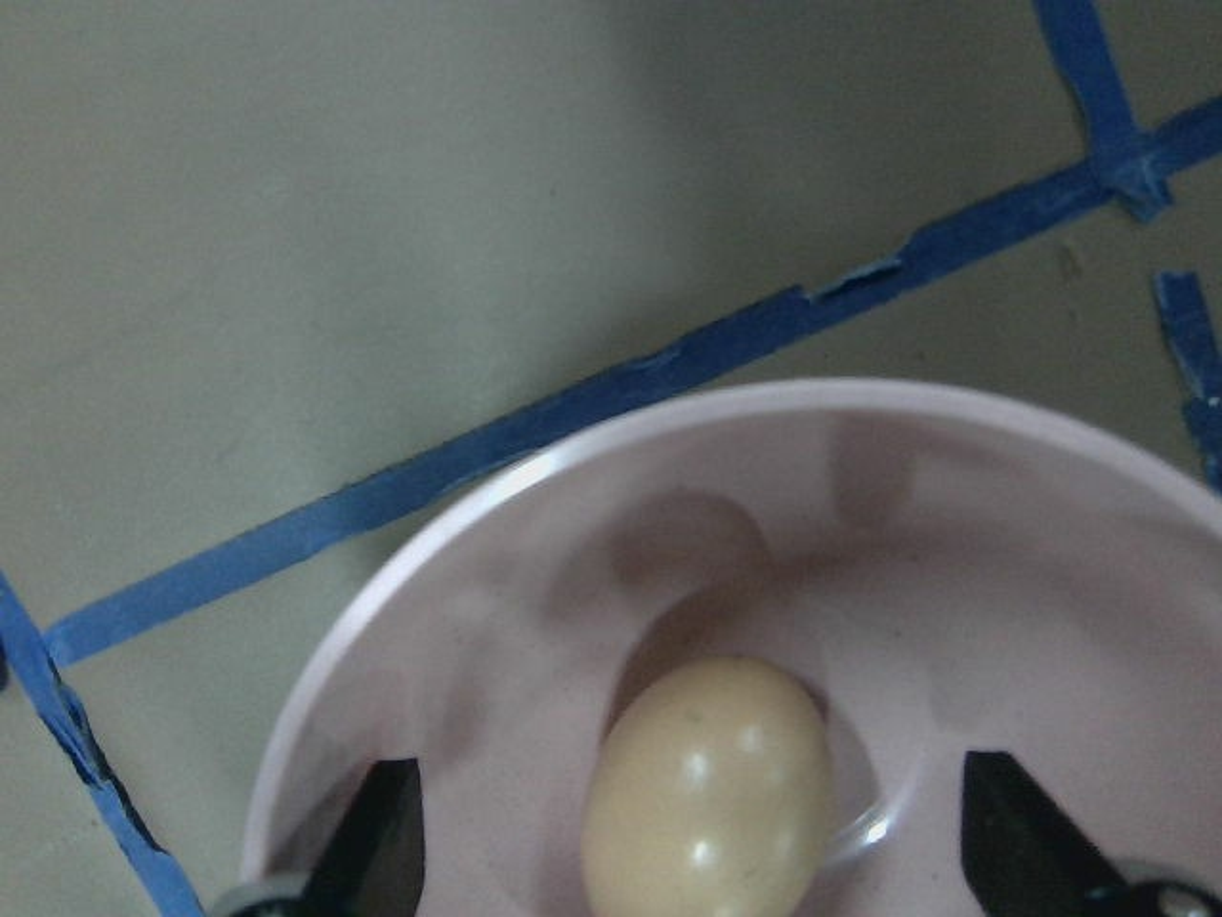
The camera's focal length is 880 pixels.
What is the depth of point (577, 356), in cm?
17.0
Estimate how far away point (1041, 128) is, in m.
0.16
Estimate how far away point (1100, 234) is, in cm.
16.5
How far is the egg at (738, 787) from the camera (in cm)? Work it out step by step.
Real size ≈ 4.2 cm
Endpoints: (590, 787), (831, 787)
Size in the image = 831 − 590 = 241 px
Depth = focal length × real size ÷ size in the image = 880 × 4.2 ÷ 241 = 15.3 cm
